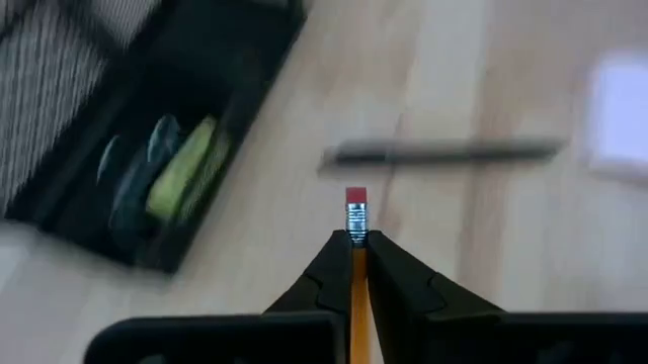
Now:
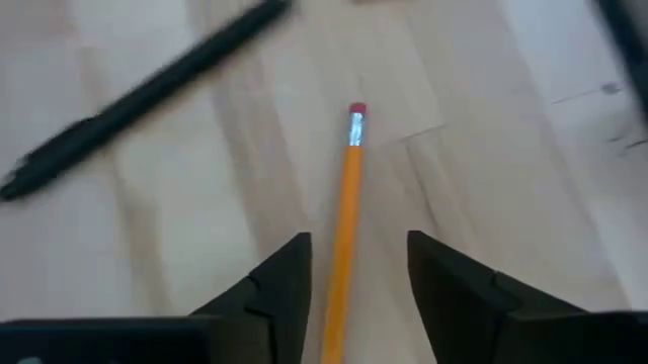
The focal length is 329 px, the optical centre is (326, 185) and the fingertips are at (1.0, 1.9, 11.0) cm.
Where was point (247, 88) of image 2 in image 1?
[494, 187]
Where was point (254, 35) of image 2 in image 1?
[515, 159]
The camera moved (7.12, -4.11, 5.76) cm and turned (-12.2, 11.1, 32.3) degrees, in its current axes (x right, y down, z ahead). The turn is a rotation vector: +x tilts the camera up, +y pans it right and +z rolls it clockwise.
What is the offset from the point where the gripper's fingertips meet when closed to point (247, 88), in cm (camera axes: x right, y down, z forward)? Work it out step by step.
Same point in image 1: (494, 187)
Lens distortion: small
With the camera's turn undone = (494, 187) rotated by (12.2, -11.1, -32.3) degrees = (386, 50)
Parallax in x = 386 - 247 = 139 px
Pixels from centre = 386 - 326 = 60 px
Depth = (focal length · move right - pixels from centre · move ahead) / parallax = (329 · 7.12 - 60 · 5.76) / 139 = (2342.48 - 345.6) / 139 = 1996.88 / 139 = 14.4 cm
Right of the camera = (x - centre x) · depth / focal length = (247 - 326) · 14.4 / 329 = -3.5 cm
Down from the camera = (y - centre y) · depth / focal length = (88 - 185) · 14.4 / 329 = -4.2 cm
Offset = (right, down, depth) - fingertips = (-3.5, -4.2, 14.4) - (1.0, 1.9, 11.0) = (-4.5, -6.1, 3.4) cm
Between the fingers? no
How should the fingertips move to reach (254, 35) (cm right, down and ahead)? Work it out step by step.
Same point in image 1: (515, 159)
Lens distortion: small
With the camera's turn undone = (515, 159) rotated by (12.2, -11.1, -32.3) degrees = (390, 14)
Parallax in x = 390 - 254 = 136 px
Pixels from centre = 390 - 326 = 64 px
Depth = (focal length · move right - pixels from centre · move ahead) / parallax = (329 · 7.12 - 64 · 5.76) / 136 = (2342.48 - 368.64) / 136 = 1973.84 / 136 = 14.5 cm
Right of the camera = (x - centre x) · depth / focal length = (254 - 326) · 14.5 / 329 = -3.2 cm
Down from the camera = (y - centre y) · depth / focal length = (35 - 185) · 14.5 / 329 = -6.6 cm
Offset = (right, down, depth) - fingertips = (-3.2, -6.6, 14.5) - (1.0, 1.9, 11.0) = (-4.2, -8.5, 3.5) cm
Between the fingers? no
